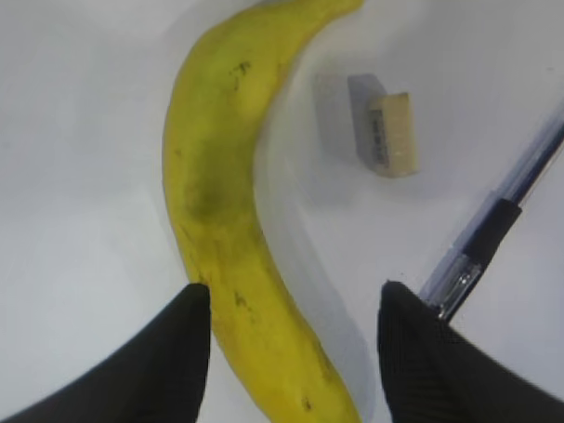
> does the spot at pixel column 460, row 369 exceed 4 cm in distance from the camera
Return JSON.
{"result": true}
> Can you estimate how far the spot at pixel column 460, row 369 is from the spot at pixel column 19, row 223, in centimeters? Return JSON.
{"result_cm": 18.0}
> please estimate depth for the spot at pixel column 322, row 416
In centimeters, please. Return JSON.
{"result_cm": 17.8}
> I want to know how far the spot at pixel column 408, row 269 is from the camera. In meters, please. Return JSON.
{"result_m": 0.210}
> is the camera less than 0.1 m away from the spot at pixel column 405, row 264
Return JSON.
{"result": false}
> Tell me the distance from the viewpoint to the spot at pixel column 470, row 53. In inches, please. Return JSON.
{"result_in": 7.7}
